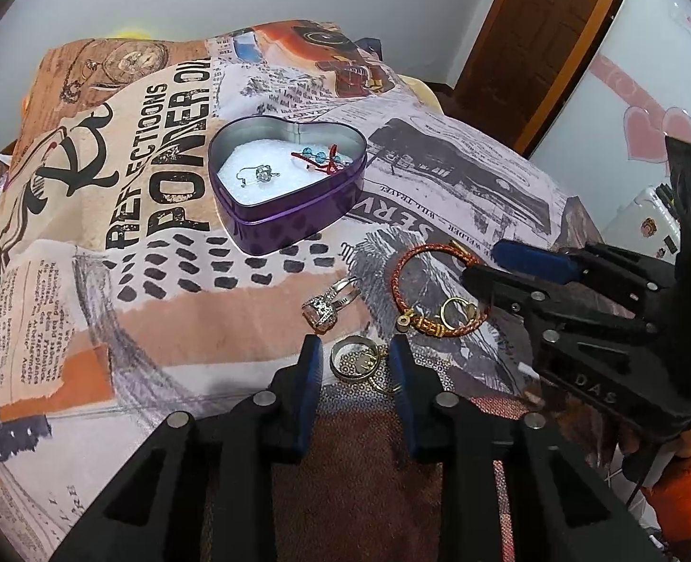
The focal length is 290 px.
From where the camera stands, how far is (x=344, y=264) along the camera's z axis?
15.4 cm

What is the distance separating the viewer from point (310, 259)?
155mm

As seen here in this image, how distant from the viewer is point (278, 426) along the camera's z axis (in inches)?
2.84

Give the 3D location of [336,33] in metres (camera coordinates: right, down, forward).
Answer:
(-0.030, -0.597, 0.520)

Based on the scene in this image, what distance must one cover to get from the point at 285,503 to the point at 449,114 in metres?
2.06

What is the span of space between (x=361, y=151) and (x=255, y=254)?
0.290 ft

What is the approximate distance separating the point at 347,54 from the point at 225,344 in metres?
0.62

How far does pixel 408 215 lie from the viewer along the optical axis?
177mm

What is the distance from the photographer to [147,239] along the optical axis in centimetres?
13.5

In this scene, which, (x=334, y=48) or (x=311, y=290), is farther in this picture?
(x=334, y=48)

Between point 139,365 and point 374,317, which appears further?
point 374,317

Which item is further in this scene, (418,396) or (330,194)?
(330,194)

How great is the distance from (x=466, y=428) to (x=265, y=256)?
127mm

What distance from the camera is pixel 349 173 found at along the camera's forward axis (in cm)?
15.5

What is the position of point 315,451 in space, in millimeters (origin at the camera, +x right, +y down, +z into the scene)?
(-12, 65, 99)

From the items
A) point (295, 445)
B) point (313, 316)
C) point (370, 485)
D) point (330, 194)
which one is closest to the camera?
point (295, 445)

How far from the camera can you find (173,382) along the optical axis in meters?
0.09

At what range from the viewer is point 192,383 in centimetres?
9.2

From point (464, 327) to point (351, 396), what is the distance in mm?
69

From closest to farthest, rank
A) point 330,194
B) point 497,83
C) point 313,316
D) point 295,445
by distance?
point 295,445
point 313,316
point 330,194
point 497,83

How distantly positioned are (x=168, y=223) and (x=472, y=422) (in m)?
0.17

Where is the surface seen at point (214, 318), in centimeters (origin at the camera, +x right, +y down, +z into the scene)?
(-5.8, 1.7, 12.0)

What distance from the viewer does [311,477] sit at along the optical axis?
90mm
